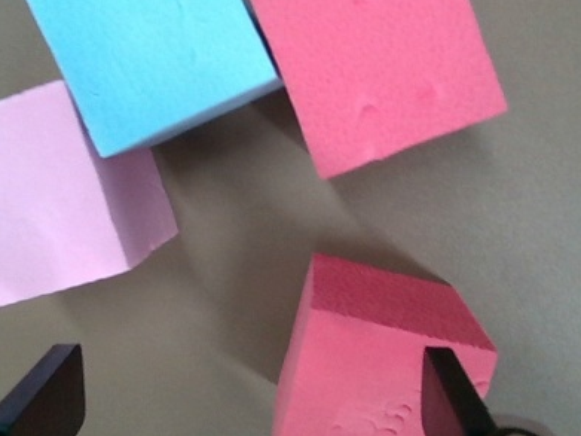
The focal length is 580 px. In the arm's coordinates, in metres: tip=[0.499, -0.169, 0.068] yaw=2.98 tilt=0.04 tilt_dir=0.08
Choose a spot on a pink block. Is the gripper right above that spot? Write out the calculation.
Pink block: pixel (31, 195)
Going straight down, the gripper lands at: (270, 292)
Error right in the image ≈ -0.070 m
Error up in the image ≈ 0.050 m
Image right, in the arm's axes = (cos(yaw), sin(yaw)) = (cos(2.98), sin(2.98)) = (-0.987, 0.161)
Image up, in the arm's axes = (-sin(yaw), cos(yaw)) = (-0.161, -0.987)
Move = error right × image right + error up × image up = -0.070 × (-0.987, 0.161) + 0.050 × (-0.161, -0.987) = (0.061, -0.061) m
Target = tip + move = (0.499, -0.169) + (0.061, -0.061) = (0.560, -0.230) m
Distance to move = √(0.061² + (-0.061)²) = 0.086 m
Lined up (within 0.02 m)? 0.086 ≥ 0.02, so no
